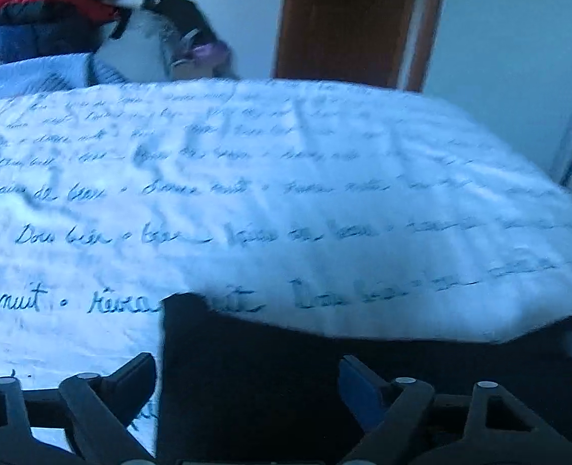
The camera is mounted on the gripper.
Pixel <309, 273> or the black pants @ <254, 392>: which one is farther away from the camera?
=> My answer is pixel <309, 273>.
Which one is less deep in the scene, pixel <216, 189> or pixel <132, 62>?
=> Pixel <216, 189> sits closer.
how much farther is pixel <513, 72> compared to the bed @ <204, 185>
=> 57.9 centimeters more distance.
